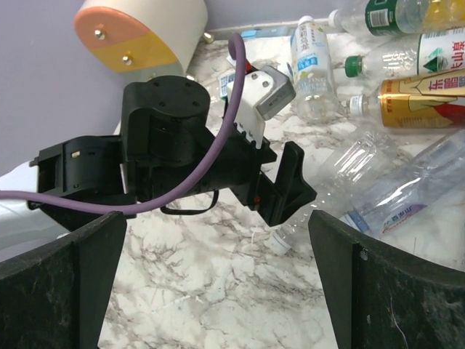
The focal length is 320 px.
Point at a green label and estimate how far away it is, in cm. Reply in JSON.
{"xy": [382, 21], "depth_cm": 45.5}
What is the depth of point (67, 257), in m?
0.094
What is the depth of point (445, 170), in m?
0.392
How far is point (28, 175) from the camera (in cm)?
28.1
